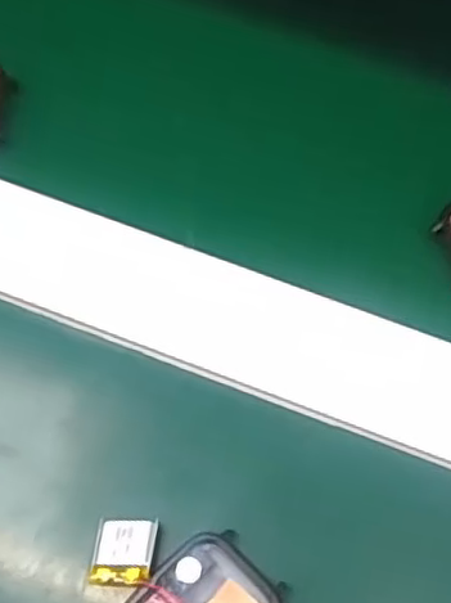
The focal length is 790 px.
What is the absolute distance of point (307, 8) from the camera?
1.226m

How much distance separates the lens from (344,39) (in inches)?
48.62

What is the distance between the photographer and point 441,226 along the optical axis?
28.2 cm

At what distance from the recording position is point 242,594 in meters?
0.233

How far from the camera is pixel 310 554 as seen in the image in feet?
2.374

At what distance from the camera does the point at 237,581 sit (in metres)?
0.235

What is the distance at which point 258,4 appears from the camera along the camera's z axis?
1.230 m
